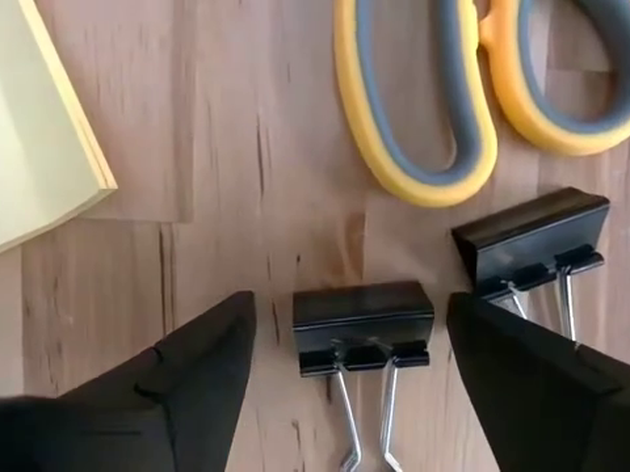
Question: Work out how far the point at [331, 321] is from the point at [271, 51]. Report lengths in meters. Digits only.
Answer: 0.066

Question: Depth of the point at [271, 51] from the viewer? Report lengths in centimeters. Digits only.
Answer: 10.2

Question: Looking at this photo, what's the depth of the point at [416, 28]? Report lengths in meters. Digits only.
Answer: 0.103

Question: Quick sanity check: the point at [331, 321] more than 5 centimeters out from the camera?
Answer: yes

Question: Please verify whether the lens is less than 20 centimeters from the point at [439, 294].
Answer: yes

